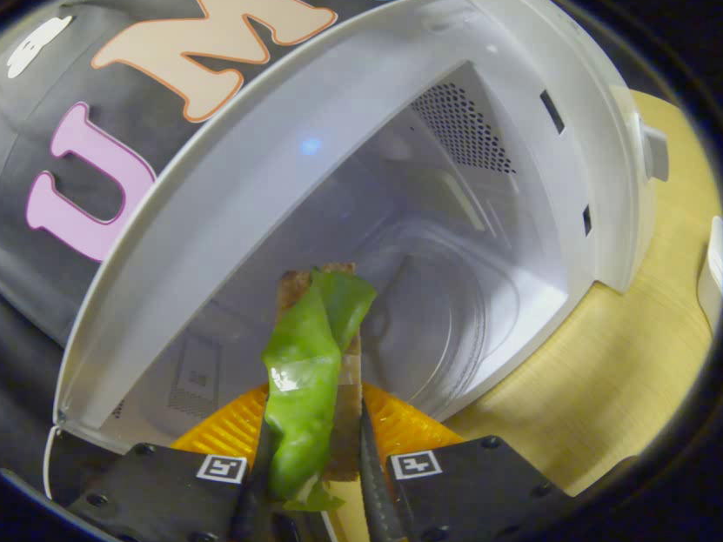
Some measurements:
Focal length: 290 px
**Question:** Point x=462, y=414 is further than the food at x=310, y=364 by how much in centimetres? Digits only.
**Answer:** 10.3

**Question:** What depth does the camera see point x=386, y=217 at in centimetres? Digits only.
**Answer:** 34.7

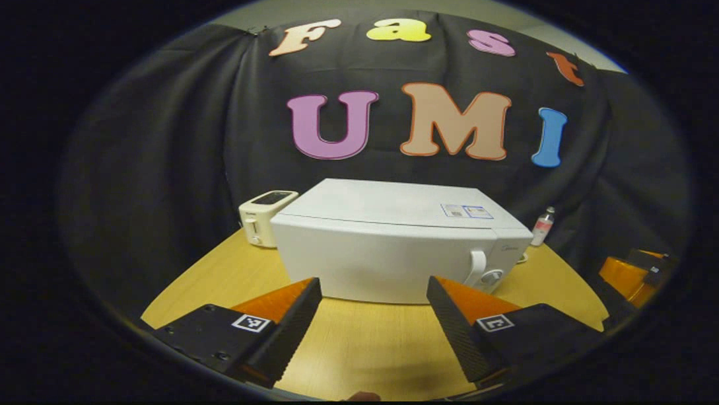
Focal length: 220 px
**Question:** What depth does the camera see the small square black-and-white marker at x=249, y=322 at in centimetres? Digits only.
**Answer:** 7.1

